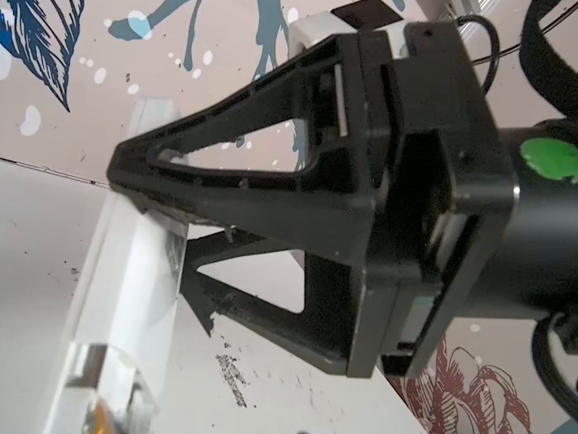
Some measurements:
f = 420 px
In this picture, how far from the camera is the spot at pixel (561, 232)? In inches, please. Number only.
4.6
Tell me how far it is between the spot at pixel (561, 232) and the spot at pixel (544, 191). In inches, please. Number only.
0.4
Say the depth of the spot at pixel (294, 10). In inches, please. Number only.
19.4
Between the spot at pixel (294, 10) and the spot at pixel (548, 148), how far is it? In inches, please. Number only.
16.7
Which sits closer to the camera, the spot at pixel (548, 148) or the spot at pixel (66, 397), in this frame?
spot at pixel (66, 397)
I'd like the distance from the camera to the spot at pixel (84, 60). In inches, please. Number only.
14.9
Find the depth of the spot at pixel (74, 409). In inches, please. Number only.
3.5
